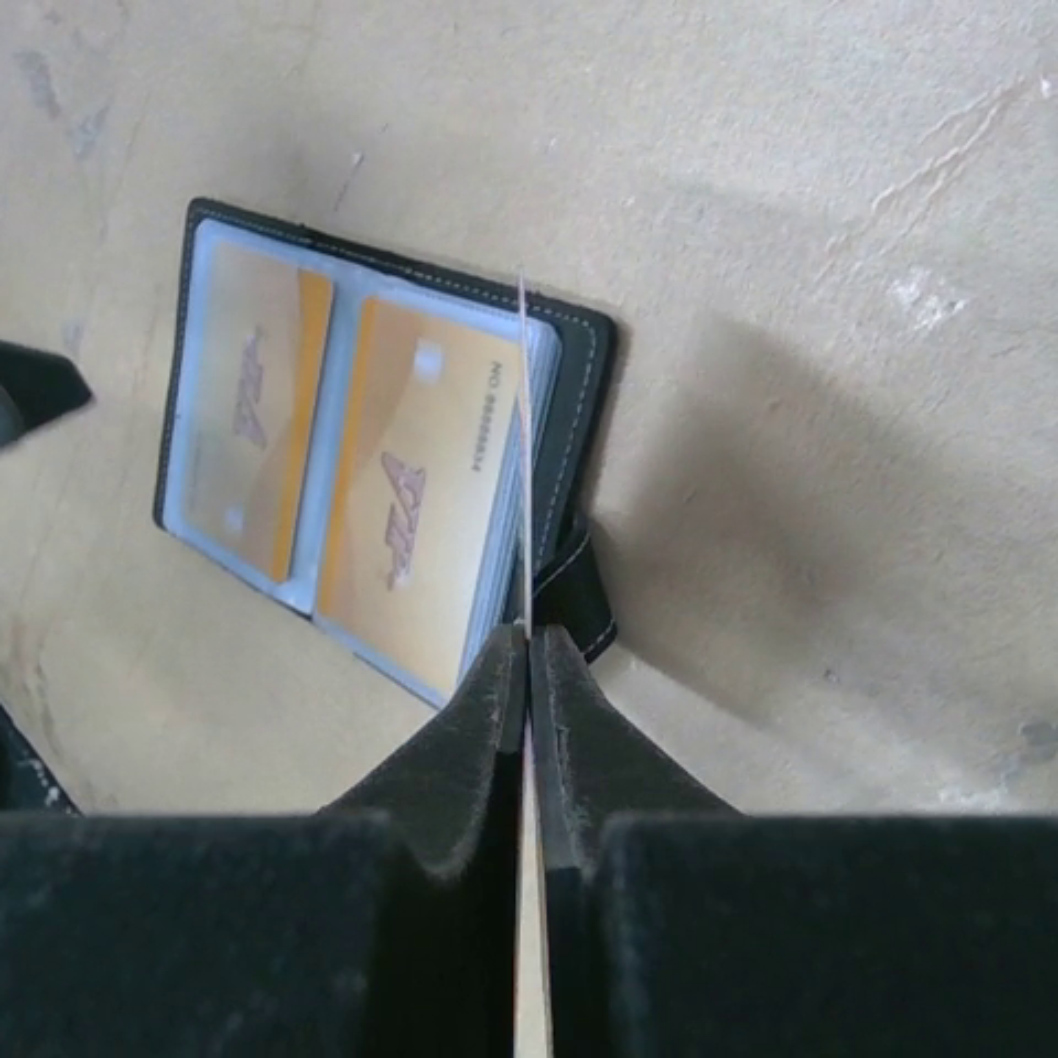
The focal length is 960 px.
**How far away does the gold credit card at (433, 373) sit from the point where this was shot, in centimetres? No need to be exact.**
22 centimetres.

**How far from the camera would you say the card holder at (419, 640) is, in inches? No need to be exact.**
9 inches.

